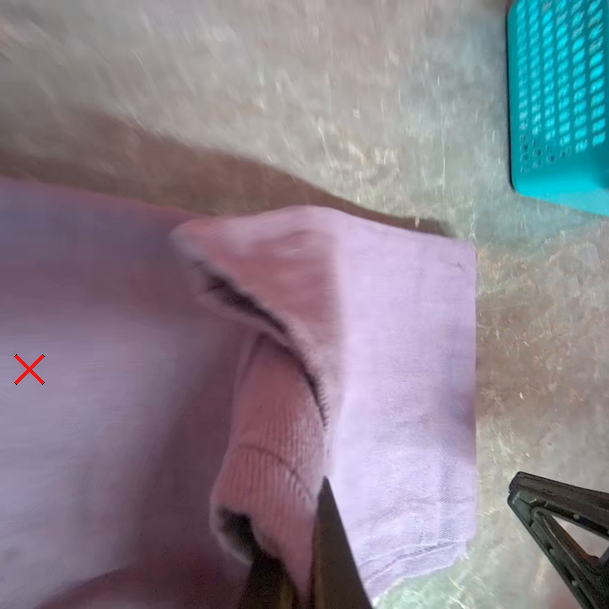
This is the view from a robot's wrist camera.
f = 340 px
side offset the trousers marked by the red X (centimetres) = 11.8 left
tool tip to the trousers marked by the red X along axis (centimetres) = 6.2
